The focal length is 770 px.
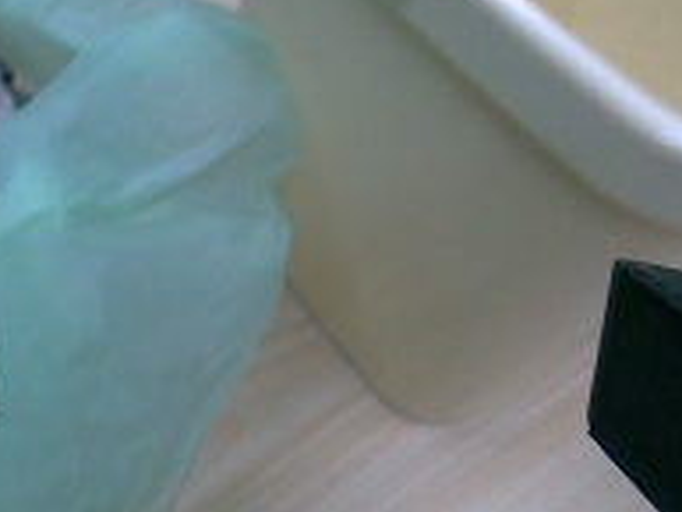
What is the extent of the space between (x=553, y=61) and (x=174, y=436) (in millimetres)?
112

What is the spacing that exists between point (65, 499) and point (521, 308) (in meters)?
0.118

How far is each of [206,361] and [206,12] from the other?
8.9 centimetres

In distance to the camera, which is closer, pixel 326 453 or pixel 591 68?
pixel 591 68

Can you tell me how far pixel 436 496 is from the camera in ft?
0.829

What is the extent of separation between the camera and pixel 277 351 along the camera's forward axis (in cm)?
26.4

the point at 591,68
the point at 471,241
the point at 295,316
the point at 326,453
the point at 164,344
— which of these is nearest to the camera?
the point at 591,68

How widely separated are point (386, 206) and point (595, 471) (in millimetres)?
128

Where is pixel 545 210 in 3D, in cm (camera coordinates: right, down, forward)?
(4.3, -1.0, 17.5)

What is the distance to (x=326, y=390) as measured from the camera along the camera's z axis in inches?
10.30

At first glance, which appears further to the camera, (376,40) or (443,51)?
(376,40)

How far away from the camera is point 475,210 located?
190mm

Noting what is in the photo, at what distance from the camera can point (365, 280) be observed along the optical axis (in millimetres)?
239

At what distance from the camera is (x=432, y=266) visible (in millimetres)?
212

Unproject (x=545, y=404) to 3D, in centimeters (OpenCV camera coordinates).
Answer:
(7.1, 5.3, 28.5)

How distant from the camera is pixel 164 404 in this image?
0.560 feet

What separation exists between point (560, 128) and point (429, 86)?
0.038 metres

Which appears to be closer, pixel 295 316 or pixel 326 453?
pixel 326 453

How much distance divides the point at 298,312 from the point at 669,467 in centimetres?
19.1

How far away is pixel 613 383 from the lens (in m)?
0.100

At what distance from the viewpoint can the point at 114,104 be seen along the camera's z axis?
168 millimetres

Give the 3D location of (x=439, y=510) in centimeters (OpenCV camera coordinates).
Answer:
(3.0, 8.1, 25.1)

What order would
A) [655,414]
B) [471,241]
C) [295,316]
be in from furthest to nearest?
[295,316] > [471,241] > [655,414]
